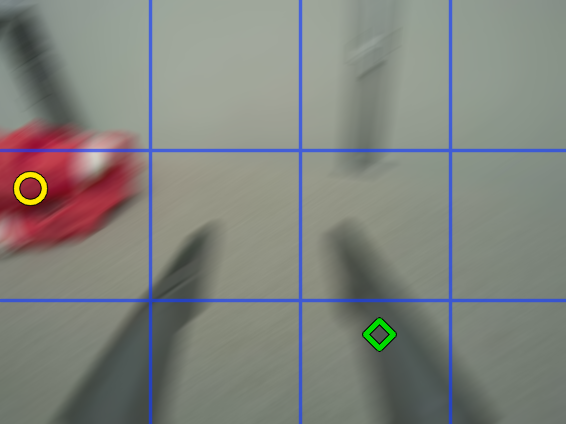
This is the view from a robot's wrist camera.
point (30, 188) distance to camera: 11 inches
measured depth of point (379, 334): 3 inches
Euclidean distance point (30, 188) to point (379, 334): 15 inches
